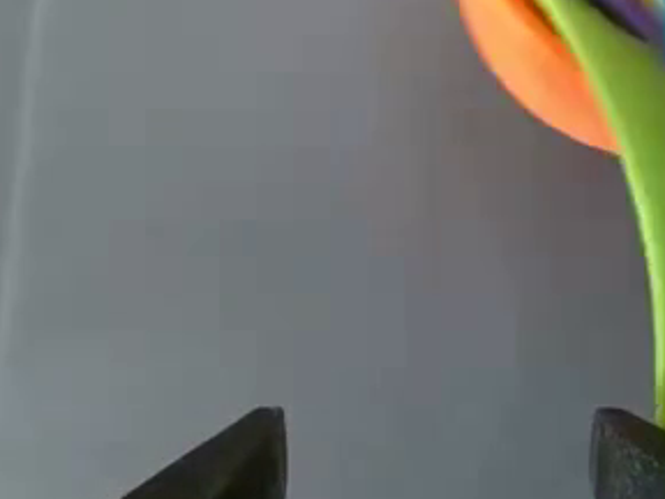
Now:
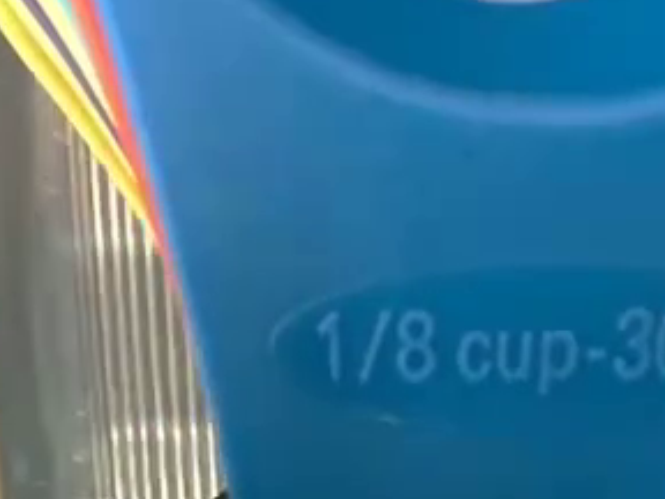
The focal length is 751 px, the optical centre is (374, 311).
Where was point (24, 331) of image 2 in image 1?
out of view
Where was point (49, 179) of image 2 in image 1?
out of view
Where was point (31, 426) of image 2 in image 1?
out of view
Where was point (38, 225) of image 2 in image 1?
out of view
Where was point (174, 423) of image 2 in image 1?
out of view
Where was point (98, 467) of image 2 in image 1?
out of view
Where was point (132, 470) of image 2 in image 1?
out of view
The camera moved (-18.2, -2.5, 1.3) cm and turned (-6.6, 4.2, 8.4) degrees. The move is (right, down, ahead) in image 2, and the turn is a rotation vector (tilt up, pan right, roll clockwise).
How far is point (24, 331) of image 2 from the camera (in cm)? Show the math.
In image 1: out of view, so can't triangulate
Depth ≈ 13.0 cm
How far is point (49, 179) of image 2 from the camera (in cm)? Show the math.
In image 1: out of view, so can't triangulate
Depth ≈ 12.4 cm
